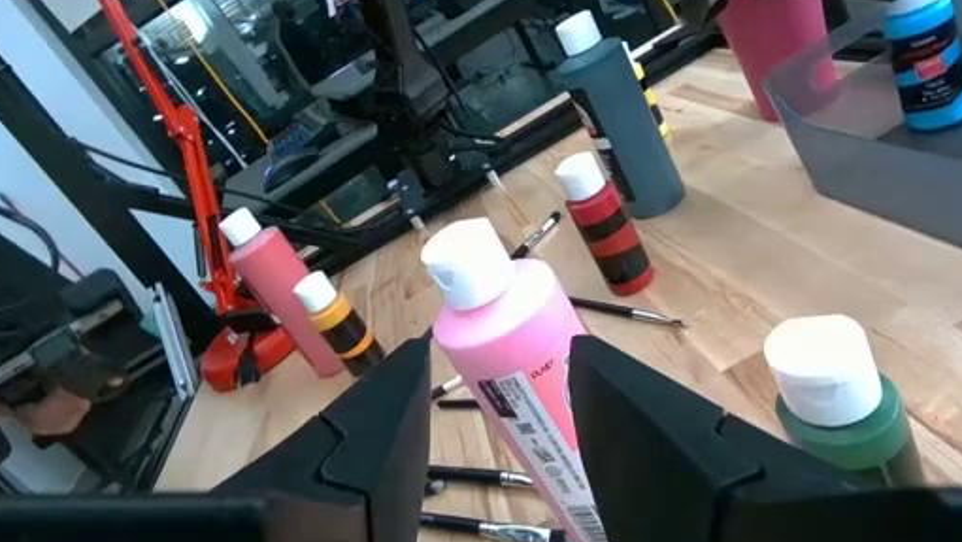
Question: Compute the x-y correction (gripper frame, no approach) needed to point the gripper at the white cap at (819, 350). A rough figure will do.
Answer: It's 94 millimeters to the right and 30 millimeters down.

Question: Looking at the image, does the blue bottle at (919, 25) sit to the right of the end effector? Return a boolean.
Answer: True

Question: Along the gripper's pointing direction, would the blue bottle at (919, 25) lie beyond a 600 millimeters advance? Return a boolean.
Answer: False

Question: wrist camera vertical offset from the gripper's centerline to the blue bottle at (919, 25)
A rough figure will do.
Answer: You need 57 millimeters up.

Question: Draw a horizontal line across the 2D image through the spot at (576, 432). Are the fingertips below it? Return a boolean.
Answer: False.

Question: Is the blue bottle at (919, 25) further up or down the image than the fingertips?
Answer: The blue bottle at (919, 25) is further up in the image.

